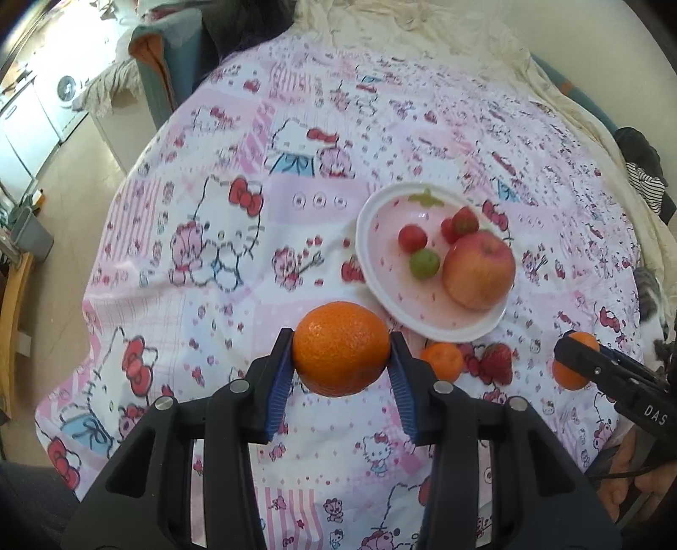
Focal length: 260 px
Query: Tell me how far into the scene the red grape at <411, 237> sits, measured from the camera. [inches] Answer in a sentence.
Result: Relative to the camera, the red grape at <411, 237> sits at a depth of 10.6 inches.
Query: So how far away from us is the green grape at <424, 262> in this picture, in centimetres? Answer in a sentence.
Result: The camera is separated from the green grape at <424, 262> by 25.7 centimetres.
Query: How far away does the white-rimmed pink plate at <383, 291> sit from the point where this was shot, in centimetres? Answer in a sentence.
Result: Looking through the camera, the white-rimmed pink plate at <383, 291> is about 23.9 centimetres away.
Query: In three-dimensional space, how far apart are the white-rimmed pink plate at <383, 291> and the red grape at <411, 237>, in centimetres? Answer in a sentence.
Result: distance from the white-rimmed pink plate at <383, 291> to the red grape at <411, 237> is roughly 7.3 centimetres
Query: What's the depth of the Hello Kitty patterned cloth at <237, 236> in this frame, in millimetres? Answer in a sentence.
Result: Relative to the camera, the Hello Kitty patterned cloth at <237, 236> sits at a depth of 251 millimetres.
